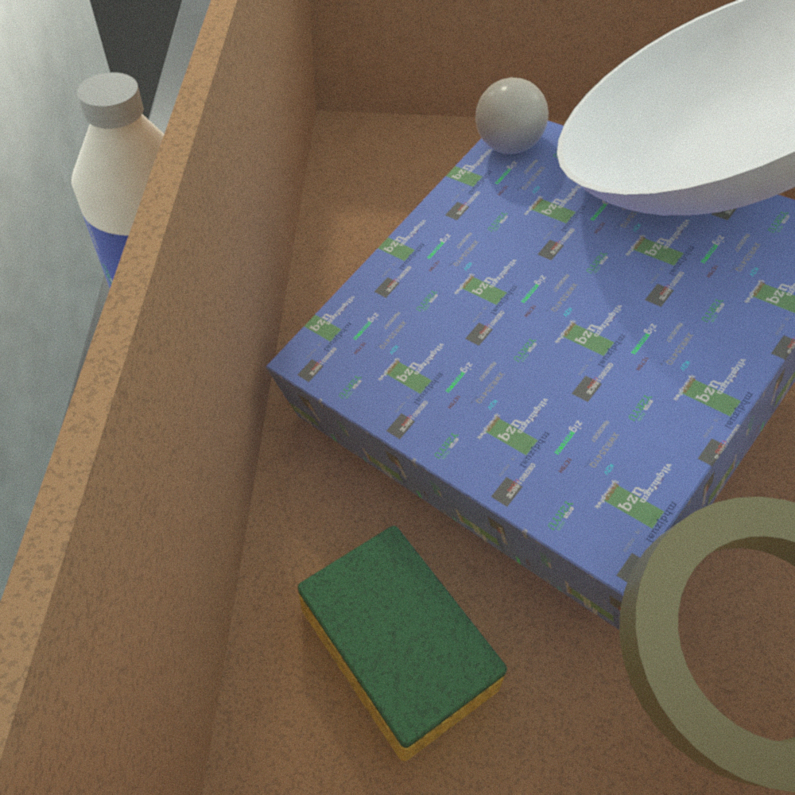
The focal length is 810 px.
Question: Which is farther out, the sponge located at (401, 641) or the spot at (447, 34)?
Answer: The spot at (447, 34)

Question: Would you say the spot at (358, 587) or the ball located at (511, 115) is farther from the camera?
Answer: The ball located at (511, 115)

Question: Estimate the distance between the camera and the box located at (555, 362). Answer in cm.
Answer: 40.6 cm

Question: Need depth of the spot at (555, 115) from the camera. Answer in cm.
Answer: 68.4 cm

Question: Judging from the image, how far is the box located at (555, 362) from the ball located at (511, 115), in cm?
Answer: 15.3 cm

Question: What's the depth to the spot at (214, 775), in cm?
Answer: 37.3 cm

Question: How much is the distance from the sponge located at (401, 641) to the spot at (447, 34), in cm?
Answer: 47.1 cm

